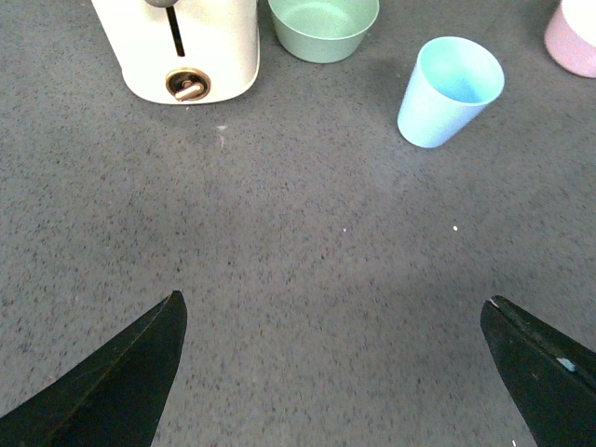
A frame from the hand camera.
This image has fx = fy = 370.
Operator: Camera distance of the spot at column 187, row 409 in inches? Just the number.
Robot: 10.6
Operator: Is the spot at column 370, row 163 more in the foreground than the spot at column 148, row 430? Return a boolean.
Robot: false
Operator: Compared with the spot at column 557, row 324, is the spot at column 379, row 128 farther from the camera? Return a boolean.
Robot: true
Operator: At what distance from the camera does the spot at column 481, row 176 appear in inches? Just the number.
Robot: 14.8
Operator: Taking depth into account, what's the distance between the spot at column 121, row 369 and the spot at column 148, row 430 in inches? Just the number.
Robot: 0.9
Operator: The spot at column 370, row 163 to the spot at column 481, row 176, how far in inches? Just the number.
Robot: 4.6
